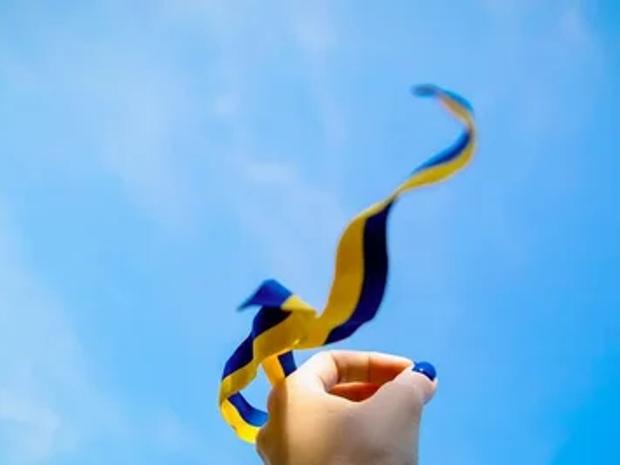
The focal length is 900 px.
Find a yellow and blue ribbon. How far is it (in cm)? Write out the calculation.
Location: (344, 294)
Edges: (226, 420), (470, 109)
Span in the image = √((470 - 226)² + (420 - 109)²) = 395 px
Physical span ≈ 24.0 cm
Depth = focal length × physical span / span in the image = 900 × 24.0 / 395 = 54.7 cm
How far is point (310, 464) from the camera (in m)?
0.51
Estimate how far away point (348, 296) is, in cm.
54.7
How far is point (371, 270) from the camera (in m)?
0.54
